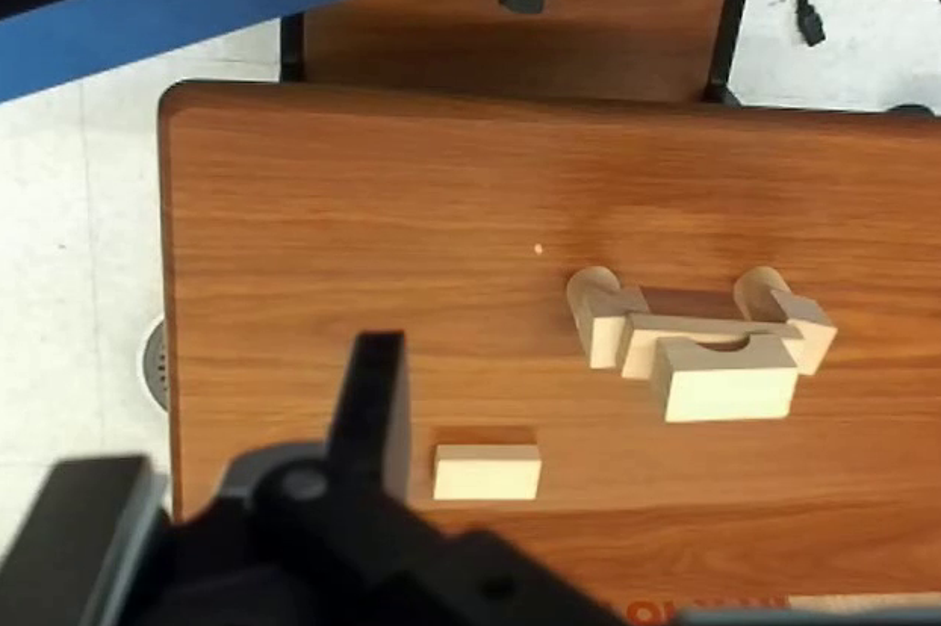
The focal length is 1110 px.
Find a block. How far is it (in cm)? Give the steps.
Location: (729, 390)
Edge pixels: (654, 380), (797, 374)
Size in the image = sqrt((797 - 654)^2 + (380 - 374)^2) = 143 px
True size ≈ 7.2 cm
Depth = focal length * true size / size in the image = 1110 * 7.2 / 143 = 55.9 cm
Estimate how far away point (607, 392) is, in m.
0.68
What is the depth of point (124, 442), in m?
1.60
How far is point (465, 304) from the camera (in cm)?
62.4
